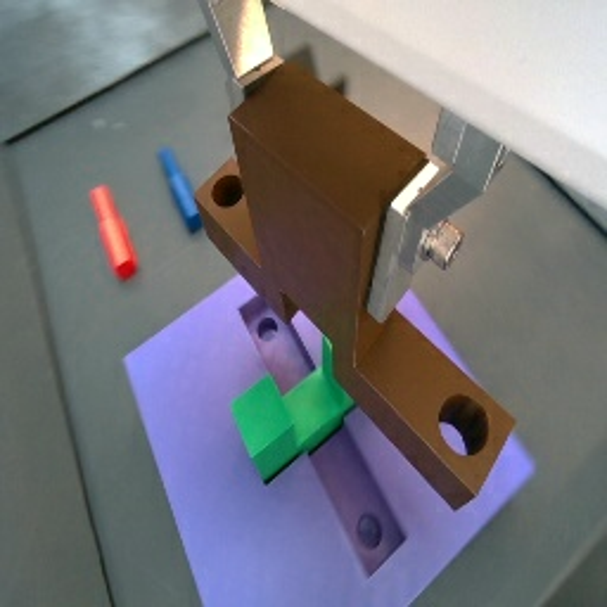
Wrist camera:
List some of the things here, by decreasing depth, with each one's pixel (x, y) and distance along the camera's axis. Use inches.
red peg: [122, 257], 15.5 in
purple square board: [247, 541], 10.0 in
green plastic block: [273, 427], 9.0 in

